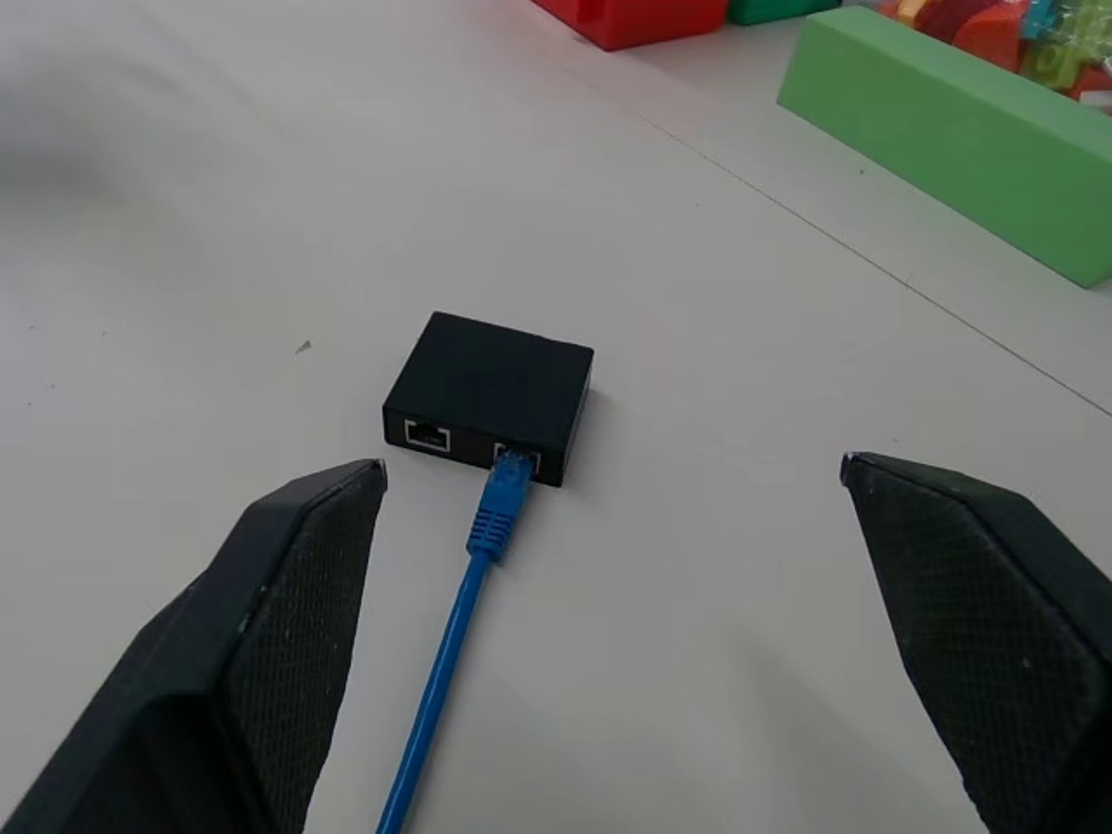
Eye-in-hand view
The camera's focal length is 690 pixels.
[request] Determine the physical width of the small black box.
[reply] Around 55 millimeters across.
